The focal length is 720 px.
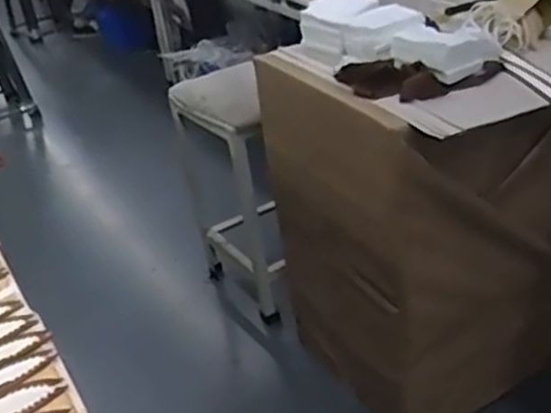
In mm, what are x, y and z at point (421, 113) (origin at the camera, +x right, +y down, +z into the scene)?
(227, -144, 1110)

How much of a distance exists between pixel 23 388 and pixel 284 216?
0.96 meters

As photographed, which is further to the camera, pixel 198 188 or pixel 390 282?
pixel 198 188

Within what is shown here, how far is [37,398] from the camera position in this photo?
63.7cm

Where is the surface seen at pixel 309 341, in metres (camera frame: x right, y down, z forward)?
(0.083, 0.323, 1.704)

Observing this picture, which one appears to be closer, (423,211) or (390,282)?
(423,211)

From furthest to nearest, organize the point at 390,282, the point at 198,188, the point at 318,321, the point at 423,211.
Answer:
the point at 198,188
the point at 318,321
the point at 390,282
the point at 423,211

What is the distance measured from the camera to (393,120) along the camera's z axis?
3.682 feet

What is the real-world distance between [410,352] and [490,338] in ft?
0.56

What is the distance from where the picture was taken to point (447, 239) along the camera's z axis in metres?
1.23

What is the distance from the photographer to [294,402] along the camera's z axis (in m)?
1.64

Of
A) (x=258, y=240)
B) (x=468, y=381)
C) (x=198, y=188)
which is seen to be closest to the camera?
(x=468, y=381)

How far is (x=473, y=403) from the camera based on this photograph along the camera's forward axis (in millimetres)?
1422

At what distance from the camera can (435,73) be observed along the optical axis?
120.4cm

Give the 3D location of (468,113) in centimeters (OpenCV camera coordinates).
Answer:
(30.5, -14.7, 112.2)

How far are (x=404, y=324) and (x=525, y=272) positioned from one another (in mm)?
267

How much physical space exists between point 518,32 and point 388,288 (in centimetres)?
51.6

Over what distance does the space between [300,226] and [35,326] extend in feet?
2.69

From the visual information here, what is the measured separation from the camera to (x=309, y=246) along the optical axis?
4.927 feet

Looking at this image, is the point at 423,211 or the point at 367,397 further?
the point at 367,397

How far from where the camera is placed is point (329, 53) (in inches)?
54.14

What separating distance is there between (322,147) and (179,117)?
700 mm

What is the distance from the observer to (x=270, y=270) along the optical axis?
70.74 inches
